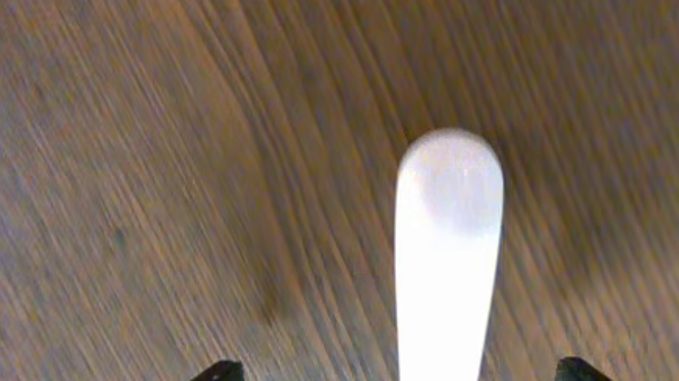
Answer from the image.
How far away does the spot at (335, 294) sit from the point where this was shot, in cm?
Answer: 11.2 cm from the camera.
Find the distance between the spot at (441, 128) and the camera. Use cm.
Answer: It's about 10.8 cm away.
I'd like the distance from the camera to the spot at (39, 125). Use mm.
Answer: It's roughly 115 mm from the lens.
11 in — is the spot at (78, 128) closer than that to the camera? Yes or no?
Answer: yes
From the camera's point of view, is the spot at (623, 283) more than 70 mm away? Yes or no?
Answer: yes
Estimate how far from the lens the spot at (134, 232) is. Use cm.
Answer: 11.4 cm.
